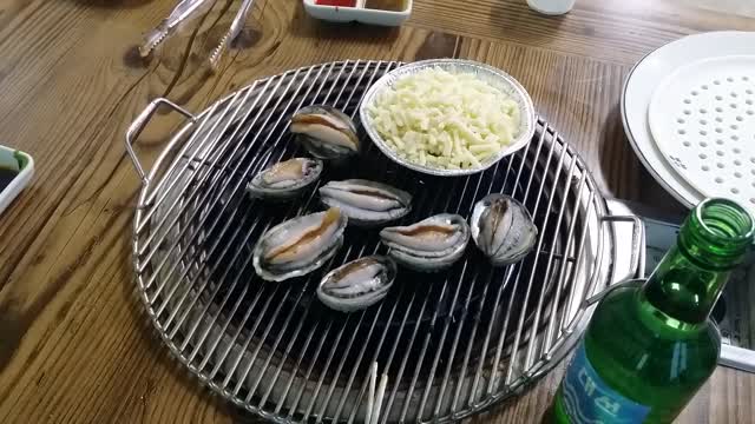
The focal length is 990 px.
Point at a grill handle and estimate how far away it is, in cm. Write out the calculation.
Location: (635, 253)
Edge pixels: (597, 302), (638, 217)
Size in the image = √((638 − 597)² + (302 − 217)²) = 94 px
True size ≈ 6.2 cm
Distance from the camera = focal length × true size ÷ size in the image = 990 × 6.2 ÷ 94 = 65.3 cm
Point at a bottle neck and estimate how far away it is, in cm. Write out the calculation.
Location: (701, 260)
Edge pixels: (667, 315), (736, 204)
Size in the image = √((736 − 667)² + (315 − 204)²) = 131 px
True size ≈ 6.4 cm
Distance from the camera = focal length × true size ÷ size in the image = 990 × 6.4 ÷ 131 = 48.4 cm
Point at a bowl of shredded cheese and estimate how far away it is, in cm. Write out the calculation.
Location: (447, 116)
Edge pixels: (360, 113), (534, 118)
Size in the image = √((534 − 360)² + (118 − 113)²) = 174 px
True size ≈ 12.4 cm
Distance from the camera = focal length × true size ÷ size in the image = 990 × 12.4 ÷ 174 = 70.6 cm
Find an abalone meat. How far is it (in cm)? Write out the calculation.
Location: (299, 245)
Edge pixels: (255, 269), (347, 219)
Size in the image = √((347 − 255)² + (269 − 219)²) = 105 px
True size ≈ 6.8 cm
Distance from the camera = focal length × true size ÷ size in the image = 990 × 6.8 ÷ 105 = 64.1 cm
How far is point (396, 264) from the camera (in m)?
0.643
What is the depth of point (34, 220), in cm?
69.6
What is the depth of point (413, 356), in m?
0.622
